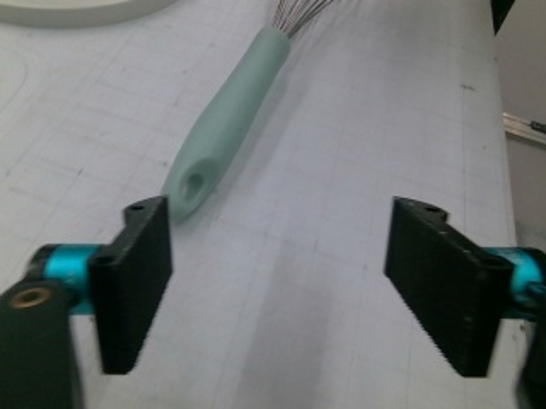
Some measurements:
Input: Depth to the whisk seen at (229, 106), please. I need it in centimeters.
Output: about 17.8 cm
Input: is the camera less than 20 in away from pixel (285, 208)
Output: yes
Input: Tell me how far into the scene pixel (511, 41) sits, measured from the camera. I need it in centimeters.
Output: about 93.8 cm
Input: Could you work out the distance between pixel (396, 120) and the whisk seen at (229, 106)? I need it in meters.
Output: about 0.108 m
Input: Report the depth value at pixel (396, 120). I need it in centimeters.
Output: about 22.9 cm
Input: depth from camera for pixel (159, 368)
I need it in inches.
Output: about 5.4 in
